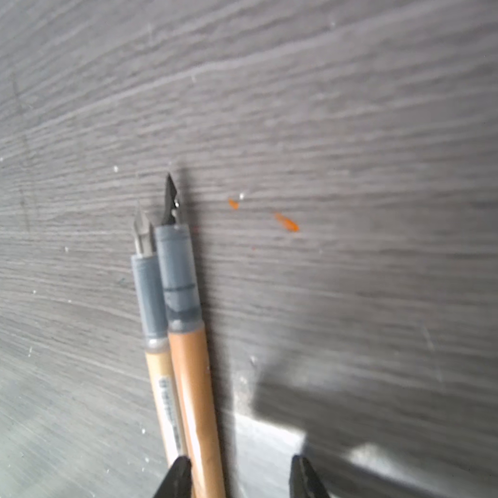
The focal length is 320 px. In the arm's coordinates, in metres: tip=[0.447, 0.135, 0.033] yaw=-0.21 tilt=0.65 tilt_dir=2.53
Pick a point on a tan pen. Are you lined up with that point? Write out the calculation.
Tan pen: pixel (172, 235)
Going straight down, the gripper lands at: (261, 447)
Offset right in the picture ≈ -0.023 m
Offset up in the picture ≈ 0.064 m
Picture right, in the arm's axes = (cos(yaw), sin(yaw)) = (cos(-0.21), sin(-0.21)) = (0.978, -0.208)
Picture up, in the arm's axes = (-sin(yaw), cos(yaw)) = (0.208, 0.978)
Move = offset right × picture right + offset up × picture up = -0.023 × (0.978, -0.208) + 0.064 × (0.208, 0.978) = (-0.009, 0.067) m
New position = tip + move = (0.447, 0.135) + (-0.009, 0.067) = (0.438, 0.202) m
Distance to move = √((-0.009)² + 0.067²) = 0.068 m
Lined up (within 0.02 m)? 0.068 ≥ 0.02, so no
